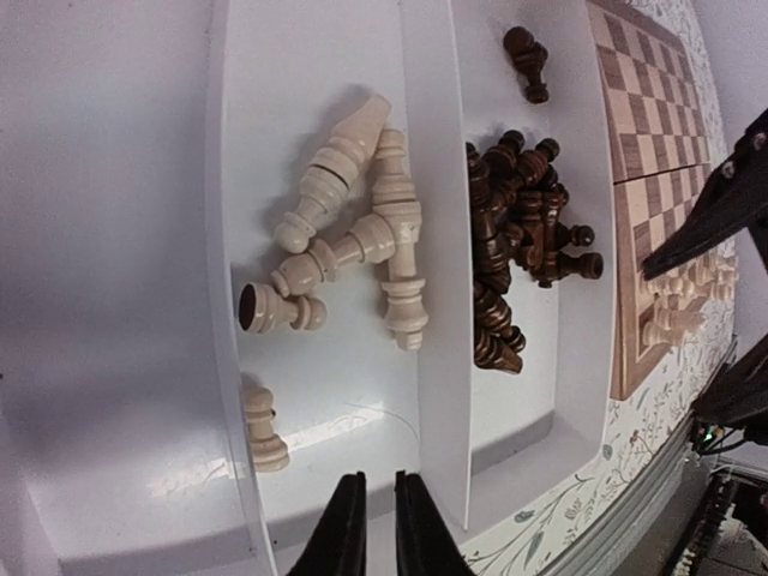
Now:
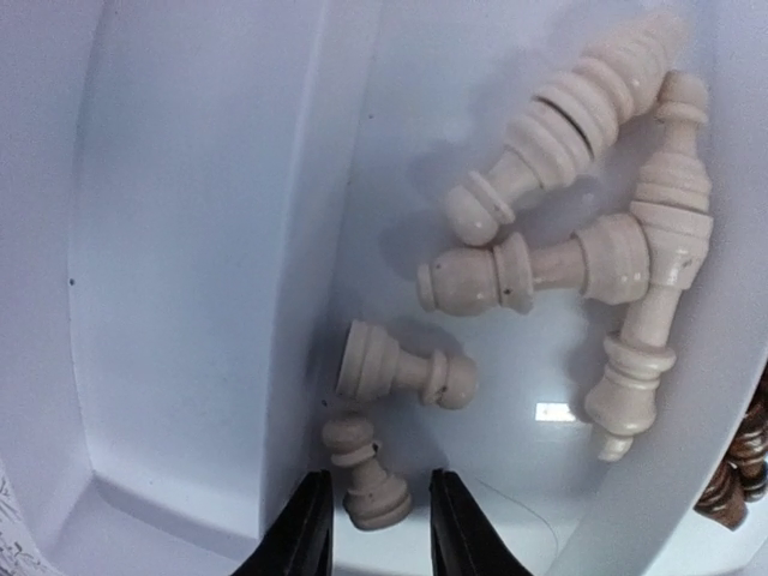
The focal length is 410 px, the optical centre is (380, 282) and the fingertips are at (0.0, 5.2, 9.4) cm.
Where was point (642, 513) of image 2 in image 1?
[451, 375]
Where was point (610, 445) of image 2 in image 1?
[410, 340]
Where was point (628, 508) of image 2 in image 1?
[442, 378]
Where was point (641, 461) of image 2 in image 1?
[433, 345]
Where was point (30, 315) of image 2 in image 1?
out of view
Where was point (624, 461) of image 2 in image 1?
[424, 348]
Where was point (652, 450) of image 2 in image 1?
[436, 337]
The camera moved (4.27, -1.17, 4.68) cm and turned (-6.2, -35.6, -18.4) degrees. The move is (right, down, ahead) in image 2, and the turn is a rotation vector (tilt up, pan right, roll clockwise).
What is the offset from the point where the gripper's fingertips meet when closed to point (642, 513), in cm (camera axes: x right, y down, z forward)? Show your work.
Match in image 1: (451, 375)
Lens distortion: too large to triangulate
Depth ≈ 7.4 cm
Right of the camera ≈ 6.3 cm
Down from the camera ≈ 5.5 cm
Offset = (right, down, depth) - fingertips = (6.3, 5.5, 7.4) - (0.0, 5.2, 9.4) = (6.3, 0.3, -2.0) cm
Between the fingers? no
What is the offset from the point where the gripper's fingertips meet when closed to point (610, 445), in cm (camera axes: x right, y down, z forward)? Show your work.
Match in image 1: (410, 340)
Lens distortion: too large to triangulate
Depth ≈ 7.5 cm
Right of the camera ≈ 5.0 cm
Down from the camera ≈ 3.5 cm
Offset = (right, down, depth) - fingertips = (5.0, 3.5, 7.5) - (0.0, 5.2, 9.4) = (5.0, -1.7, -1.9) cm
Between the fingers? no
